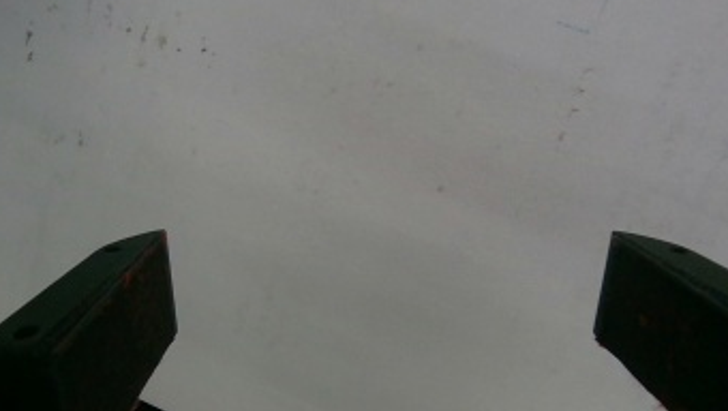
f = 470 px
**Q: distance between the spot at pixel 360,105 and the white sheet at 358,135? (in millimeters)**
Around 15mm, point to point.

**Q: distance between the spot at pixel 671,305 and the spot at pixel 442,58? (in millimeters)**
Around 175mm, point to point.

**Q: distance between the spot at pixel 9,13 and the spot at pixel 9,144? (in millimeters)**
Around 72mm, point to point.

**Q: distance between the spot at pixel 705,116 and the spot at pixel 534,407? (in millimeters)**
Around 158mm, point to point.

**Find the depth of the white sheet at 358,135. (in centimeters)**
The camera is 23.5cm from the white sheet at 358,135.

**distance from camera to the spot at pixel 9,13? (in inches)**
I'd estimate 9.9in.

